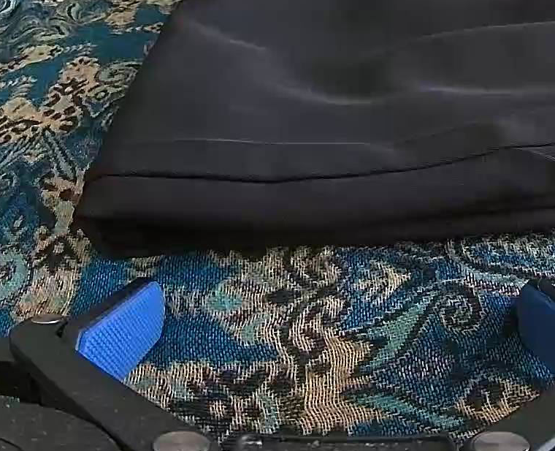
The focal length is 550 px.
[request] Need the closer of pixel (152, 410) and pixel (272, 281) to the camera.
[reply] Pixel (152, 410).
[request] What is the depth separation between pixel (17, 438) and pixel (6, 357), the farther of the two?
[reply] 0.029 metres.
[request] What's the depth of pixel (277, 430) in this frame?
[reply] 0.134 metres.
